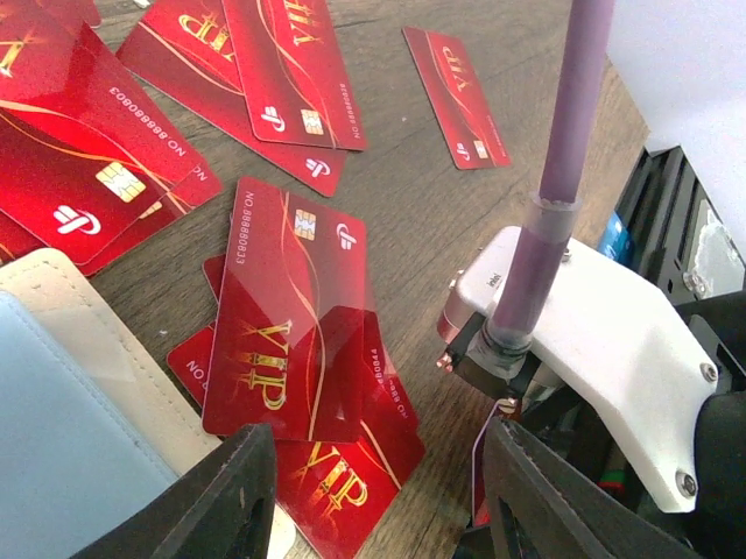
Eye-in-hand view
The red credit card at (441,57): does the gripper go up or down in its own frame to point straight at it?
Up.

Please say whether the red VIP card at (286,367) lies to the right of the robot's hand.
No.

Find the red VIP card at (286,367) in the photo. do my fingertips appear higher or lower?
Lower.

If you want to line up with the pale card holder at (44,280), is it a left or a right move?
Left.

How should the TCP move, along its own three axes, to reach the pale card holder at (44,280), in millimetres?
83 millimetres to the left, 25 millimetres up and 30 millimetres forward.

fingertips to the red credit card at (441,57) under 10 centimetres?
No.

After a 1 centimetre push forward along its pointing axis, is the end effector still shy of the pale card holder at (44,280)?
Yes.

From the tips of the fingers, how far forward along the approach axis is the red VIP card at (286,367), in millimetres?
50 millimetres.

